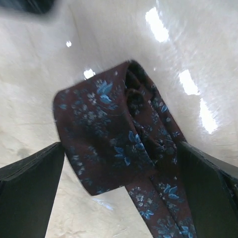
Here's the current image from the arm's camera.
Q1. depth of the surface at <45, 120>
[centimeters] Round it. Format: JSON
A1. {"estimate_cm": 19}

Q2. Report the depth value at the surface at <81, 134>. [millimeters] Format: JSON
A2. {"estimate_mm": 130}

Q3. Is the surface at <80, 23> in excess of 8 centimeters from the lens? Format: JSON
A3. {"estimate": true}

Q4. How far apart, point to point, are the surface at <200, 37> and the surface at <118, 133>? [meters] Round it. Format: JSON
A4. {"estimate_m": 0.10}

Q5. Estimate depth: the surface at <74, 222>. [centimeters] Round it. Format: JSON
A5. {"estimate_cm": 20}

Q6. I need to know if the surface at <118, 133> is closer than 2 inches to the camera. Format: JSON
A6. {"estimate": false}

